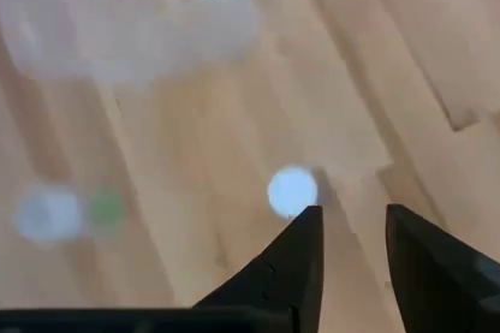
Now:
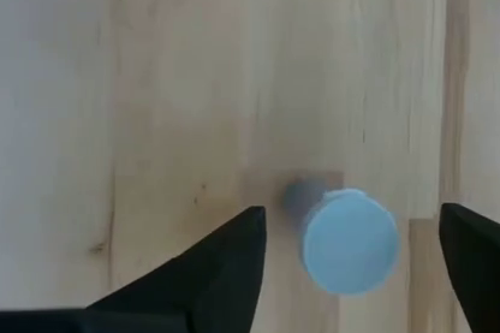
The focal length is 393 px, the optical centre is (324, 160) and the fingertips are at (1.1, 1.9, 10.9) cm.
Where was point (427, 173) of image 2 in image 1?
[373, 138]
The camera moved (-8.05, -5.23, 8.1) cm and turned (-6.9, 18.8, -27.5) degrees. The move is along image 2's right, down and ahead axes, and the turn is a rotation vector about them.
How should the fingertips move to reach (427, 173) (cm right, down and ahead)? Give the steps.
In image 1: (373, 138)
Lens distortion: small
Without the rotation = (373, 138) rotated by (6.9, -18.8, 27.5) degrees = (264, 86)
Shift in x = 264 - 427 = -163 px
Pixels from centre = 264 - 324 = -60 px
Depth = (focal length * move right - pixels from centre * move ahead) / shift = (393 * (-8.05) - (-60) * 8.1) / (-163) = (-3163.65 - (-486)) / (-163) = -2677.65 / (-163) = 16.4 cm
Right of the camera = (x - centre x) * depth / focal length = (427 - 324) * 16.4 / 393 = 4.3 cm
Down from the camera = (y - centre y) * depth / focal length = (173 - 160) * 16.4 / 393 = 0.5 cm
Offset = (right, down, depth) - fingertips = (4.3, 0.5, 16.4) - (1.1, 1.9, 10.9) = (3.2, -1.4, 5.5) cm
Would the fingertips close on that exact spot? no
